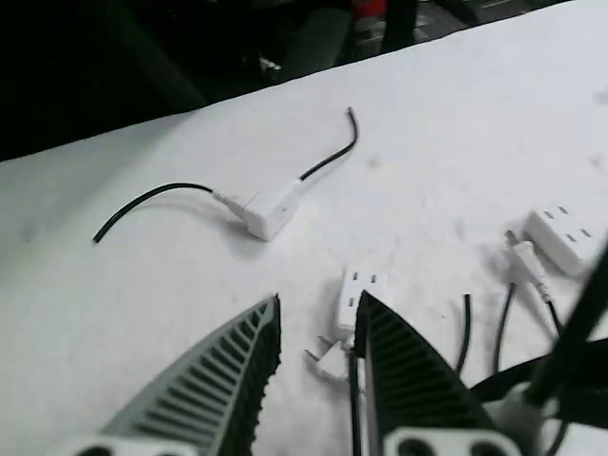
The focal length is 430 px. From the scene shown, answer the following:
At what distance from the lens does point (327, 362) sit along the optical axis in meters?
0.24

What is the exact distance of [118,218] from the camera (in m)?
0.31

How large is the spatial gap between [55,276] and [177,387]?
24.1 cm

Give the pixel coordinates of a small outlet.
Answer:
(356, 297)

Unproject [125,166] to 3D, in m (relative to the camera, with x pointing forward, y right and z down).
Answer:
(0.336, -0.131, -0.044)

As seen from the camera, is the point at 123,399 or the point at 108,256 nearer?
the point at 123,399

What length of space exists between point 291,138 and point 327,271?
11.8 centimetres

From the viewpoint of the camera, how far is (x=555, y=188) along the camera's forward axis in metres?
0.30

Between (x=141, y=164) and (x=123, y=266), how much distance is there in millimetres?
88

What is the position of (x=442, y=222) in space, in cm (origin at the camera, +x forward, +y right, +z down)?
(28.8, 9.8, 0.0)

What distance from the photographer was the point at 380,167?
1.041 ft

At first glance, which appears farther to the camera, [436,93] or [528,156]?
[436,93]

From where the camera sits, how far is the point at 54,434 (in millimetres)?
236

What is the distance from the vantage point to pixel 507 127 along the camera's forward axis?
1.083 feet

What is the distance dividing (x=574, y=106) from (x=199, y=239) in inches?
11.95

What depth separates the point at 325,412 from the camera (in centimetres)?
22.9

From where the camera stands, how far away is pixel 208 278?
279mm

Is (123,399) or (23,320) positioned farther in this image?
(23,320)
